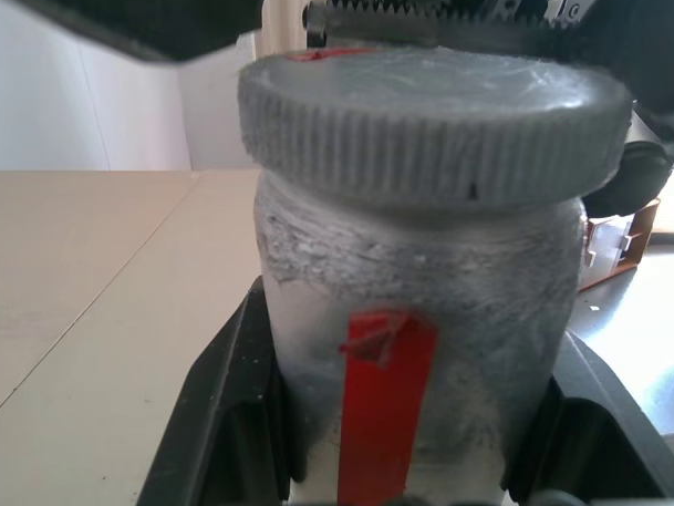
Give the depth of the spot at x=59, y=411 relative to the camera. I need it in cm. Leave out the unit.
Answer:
27
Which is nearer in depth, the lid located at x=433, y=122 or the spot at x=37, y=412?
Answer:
lid located at x=433, y=122
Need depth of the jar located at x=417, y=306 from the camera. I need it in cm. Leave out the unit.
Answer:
5
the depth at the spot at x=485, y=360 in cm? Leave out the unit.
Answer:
6
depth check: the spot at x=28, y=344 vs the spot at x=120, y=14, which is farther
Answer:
spot at x=28, y=344
